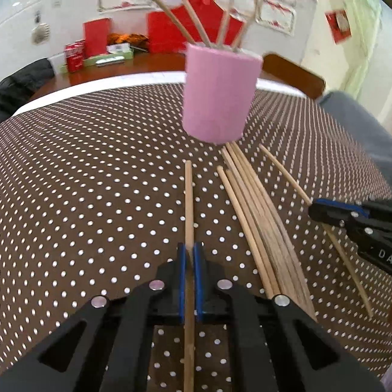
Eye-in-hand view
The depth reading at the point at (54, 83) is 0.35 metres.
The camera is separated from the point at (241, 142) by 0.22 metres.
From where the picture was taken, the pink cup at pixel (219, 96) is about 0.16 metres away.
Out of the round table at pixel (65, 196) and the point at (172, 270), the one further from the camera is the round table at pixel (65, 196).
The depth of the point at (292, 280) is 0.12 metres.
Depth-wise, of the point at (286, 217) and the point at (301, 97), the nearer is the point at (286, 217).
